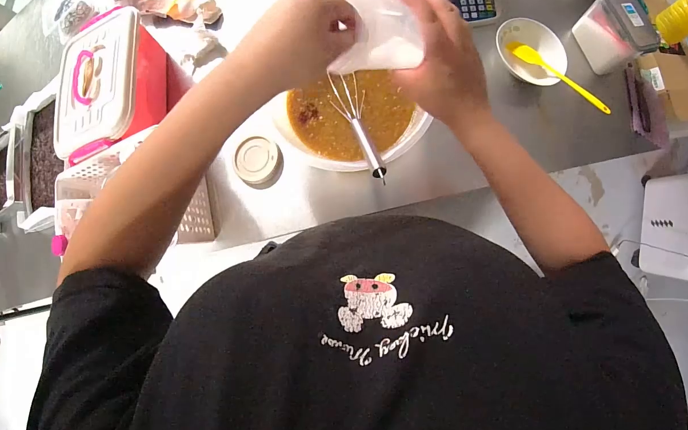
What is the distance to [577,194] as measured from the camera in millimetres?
1320

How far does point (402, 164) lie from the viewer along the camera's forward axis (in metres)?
0.659

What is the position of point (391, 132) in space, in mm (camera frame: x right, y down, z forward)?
(68, -120, 498)

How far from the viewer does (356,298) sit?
20.9 centimetres

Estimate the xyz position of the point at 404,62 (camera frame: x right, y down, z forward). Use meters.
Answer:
(0.060, -0.154, 0.328)

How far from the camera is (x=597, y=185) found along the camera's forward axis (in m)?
1.299

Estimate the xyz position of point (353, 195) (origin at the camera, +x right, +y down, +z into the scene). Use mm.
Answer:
(16, -35, 640)

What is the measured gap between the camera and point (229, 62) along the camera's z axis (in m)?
0.211

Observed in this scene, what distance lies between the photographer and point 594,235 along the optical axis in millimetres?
289

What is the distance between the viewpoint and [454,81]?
0.298 m

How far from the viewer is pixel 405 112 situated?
501 millimetres

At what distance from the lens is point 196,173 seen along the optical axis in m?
0.229
